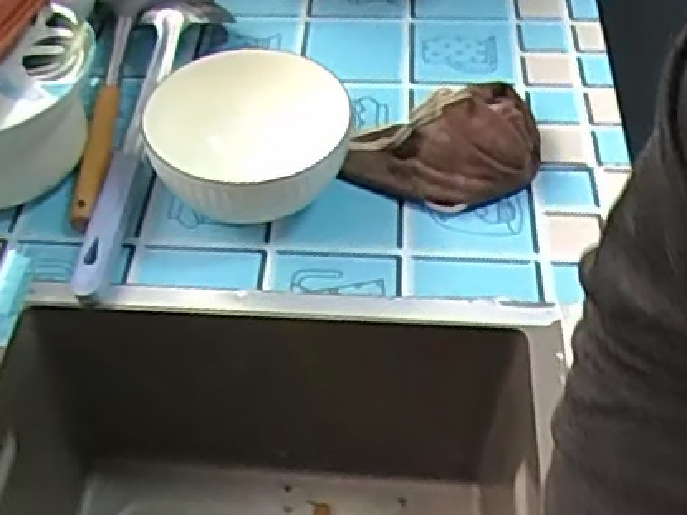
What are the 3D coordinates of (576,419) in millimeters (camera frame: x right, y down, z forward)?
(80, 55, 318)

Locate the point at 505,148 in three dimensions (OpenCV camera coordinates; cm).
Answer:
(11.9, -8.1, 68.2)

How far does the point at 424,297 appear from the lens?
643 mm

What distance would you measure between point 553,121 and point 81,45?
380 millimetres

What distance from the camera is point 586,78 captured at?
792mm

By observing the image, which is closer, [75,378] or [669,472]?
[669,472]

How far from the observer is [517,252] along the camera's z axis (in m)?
0.674

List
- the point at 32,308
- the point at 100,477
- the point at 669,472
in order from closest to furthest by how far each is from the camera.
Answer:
the point at 669,472
the point at 32,308
the point at 100,477

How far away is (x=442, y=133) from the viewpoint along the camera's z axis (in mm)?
695

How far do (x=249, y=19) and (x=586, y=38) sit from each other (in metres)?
0.310

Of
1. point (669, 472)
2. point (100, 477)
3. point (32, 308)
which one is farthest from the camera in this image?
point (100, 477)

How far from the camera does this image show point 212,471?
0.774m

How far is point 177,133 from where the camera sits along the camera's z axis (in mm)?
679

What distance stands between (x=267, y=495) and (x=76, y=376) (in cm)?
19.9

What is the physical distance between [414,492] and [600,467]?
47.2cm

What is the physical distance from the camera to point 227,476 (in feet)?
2.537

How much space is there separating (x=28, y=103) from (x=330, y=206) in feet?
0.768

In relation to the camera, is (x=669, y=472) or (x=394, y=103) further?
(x=394, y=103)

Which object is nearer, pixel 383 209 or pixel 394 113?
pixel 383 209

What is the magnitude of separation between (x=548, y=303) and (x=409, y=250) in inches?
4.13

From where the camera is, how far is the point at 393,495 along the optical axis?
766mm

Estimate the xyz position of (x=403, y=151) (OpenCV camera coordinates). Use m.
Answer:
(0.046, -0.082, 0.710)

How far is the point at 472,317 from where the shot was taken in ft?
2.079
